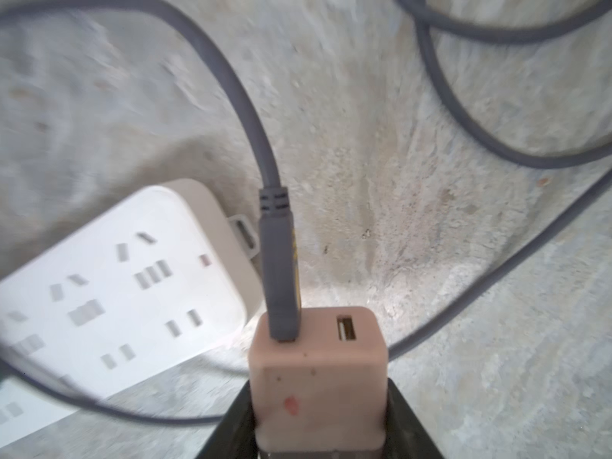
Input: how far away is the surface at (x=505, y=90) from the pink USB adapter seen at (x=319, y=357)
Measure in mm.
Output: about 135 millimetres
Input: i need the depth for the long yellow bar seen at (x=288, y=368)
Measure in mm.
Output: There isn't a long yellow bar in this view.
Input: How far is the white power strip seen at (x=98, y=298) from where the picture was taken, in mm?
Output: about 127 millimetres
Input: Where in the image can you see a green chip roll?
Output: This image doesn't seem to have a green chip roll in it.
